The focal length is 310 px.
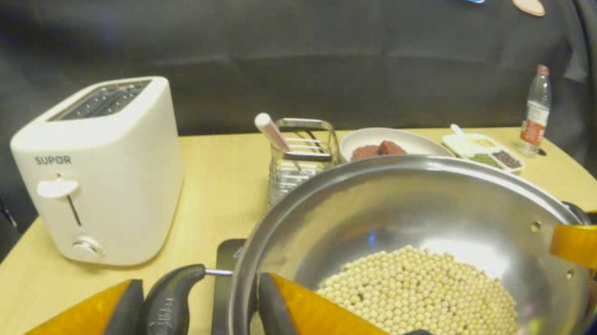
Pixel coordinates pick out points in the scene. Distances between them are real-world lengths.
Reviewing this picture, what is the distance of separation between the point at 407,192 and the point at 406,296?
101 millimetres

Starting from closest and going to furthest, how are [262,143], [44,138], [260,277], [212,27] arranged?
[260,277] → [44,138] → [212,27] → [262,143]

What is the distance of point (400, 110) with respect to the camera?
0.683 m

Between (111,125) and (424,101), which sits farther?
(424,101)

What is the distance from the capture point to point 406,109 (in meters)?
0.685

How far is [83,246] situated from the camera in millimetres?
224

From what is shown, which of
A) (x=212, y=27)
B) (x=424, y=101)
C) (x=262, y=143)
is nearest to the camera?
(x=212, y=27)

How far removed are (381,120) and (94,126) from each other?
608mm

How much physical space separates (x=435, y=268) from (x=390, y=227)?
2.50 inches

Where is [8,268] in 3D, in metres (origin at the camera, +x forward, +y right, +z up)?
(0.211, -0.319, -0.149)

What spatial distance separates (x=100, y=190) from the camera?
208 millimetres

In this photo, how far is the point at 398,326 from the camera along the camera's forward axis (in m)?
0.186

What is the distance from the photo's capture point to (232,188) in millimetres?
452

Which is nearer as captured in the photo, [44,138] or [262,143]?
[44,138]

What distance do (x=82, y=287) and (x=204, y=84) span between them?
46.1 centimetres

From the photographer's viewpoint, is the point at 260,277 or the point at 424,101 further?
the point at 424,101

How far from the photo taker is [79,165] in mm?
190

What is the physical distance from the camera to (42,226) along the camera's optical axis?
11.49 inches

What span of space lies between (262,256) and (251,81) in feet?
1.567

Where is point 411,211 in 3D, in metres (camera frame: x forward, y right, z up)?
(0.265, 0.107, -0.045)

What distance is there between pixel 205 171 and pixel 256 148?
125 mm

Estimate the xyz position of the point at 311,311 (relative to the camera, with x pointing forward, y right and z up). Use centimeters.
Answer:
(11.0, 1.0, -6.5)

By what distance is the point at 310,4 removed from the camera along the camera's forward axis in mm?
516
